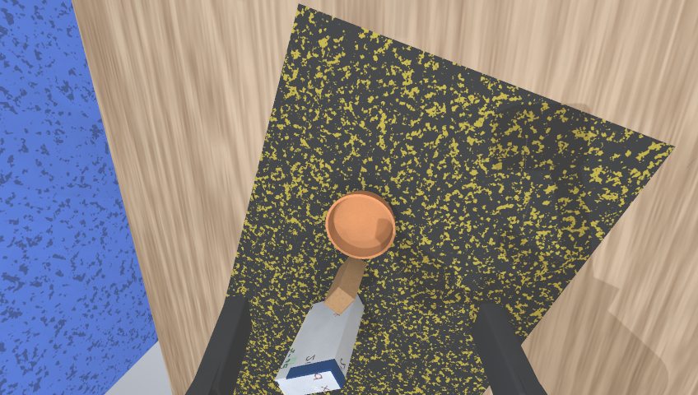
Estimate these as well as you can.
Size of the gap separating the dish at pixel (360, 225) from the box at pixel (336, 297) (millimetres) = 5 mm
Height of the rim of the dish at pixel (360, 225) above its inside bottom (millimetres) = 11 mm
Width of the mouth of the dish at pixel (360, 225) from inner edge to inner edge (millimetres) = 50 mm
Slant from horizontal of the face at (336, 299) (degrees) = 0 deg
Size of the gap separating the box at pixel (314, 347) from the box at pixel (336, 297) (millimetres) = 14 mm
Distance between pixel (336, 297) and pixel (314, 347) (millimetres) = 43 mm
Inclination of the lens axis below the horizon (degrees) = 66 deg
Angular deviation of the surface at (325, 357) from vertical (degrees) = 0 deg
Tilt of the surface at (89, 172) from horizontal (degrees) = 90 deg
